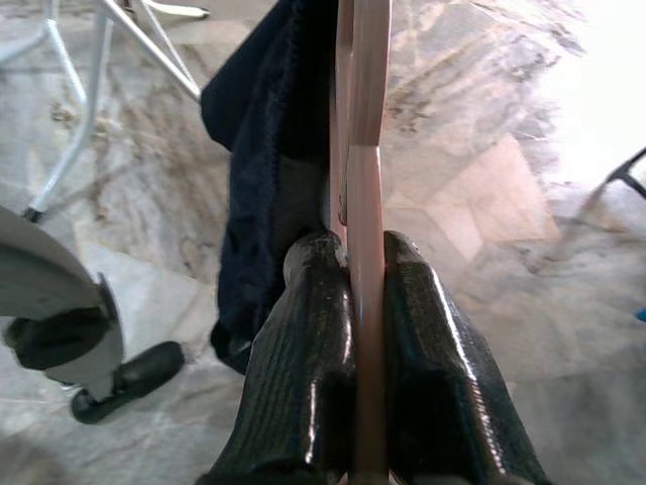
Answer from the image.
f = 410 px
camera distance: the spot at x=412, y=156 less than the spot at x=461, y=285? (yes/no)
No.

What's the distance from my viewpoint to the spot at x=503, y=129? I need it in inches. Number only.
42.4

Quick one: the spot at x=523, y=57 or the spot at x=40, y=134, which is farther out from the camera?
spot at x=523, y=57

Of the spot at x=127, y=99 and the spot at x=597, y=446, which lies nearer to the camera?
spot at x=597, y=446

Next, the distance between the spot at x=523, y=57 and the spot at x=412, y=156. I need it in inches. Number only.
23.1

What's the straight distance from the spot at x=127, y=99 over to the spot at x=461, y=285? I need it in inches. Number only.
35.0

